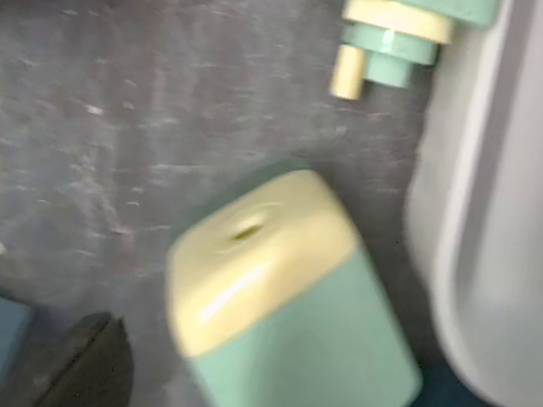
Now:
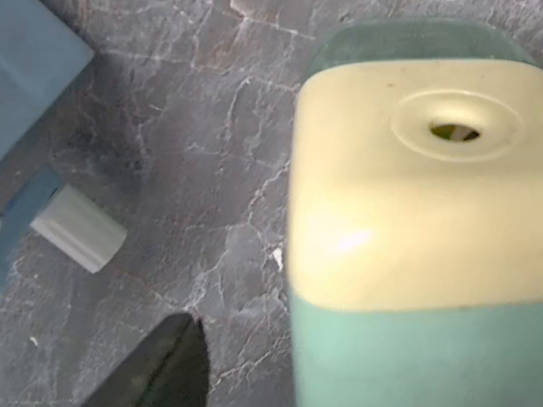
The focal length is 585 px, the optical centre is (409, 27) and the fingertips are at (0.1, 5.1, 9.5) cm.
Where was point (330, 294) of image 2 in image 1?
[208, 348]
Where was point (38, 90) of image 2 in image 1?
[2, 341]
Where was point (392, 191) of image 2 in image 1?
[214, 279]
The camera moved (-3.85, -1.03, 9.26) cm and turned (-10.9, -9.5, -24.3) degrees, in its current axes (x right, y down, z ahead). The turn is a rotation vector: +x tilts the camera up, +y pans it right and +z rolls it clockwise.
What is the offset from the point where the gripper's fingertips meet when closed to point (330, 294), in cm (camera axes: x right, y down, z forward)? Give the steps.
Match in image 1: (208, 348)
Lens distortion: small, but non-square pixels can throw off triangulation
Depth ≈ 8.5 cm
Right of the camera ≈ -1.2 cm
Down from the camera ≈ 3.6 cm
From the fingertips = (right, down, depth) - fingertips = (-1.2, 3.6, 8.5) - (0.1, 5.1, 9.5) = (-1.3, -1.5, -1.0) cm
Would the fingertips close on that exact spot? maybe
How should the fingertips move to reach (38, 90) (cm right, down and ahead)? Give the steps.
Match in image 1: (2, 341)
Lens distortion: small, but non-square pixels can throw off triangulation
Depth ≈ 11.8 cm
Right of the camera = (x - centre x) · depth / focal length = (38 - 409) · 11.8 / 585 = -7.5 cm
Down from the camera = (y - centre y) · depth / focal length = (90 - 27) · 11.8 / 585 = 1.3 cm
From the fingertips = (right, down, depth) - fingertips = (-7.5, 1.3, 11.8) - (0.1, 5.1, 9.5) = (-7.6, -3.8, 2.3) cm
Would the fingertips close on that exact spot? no
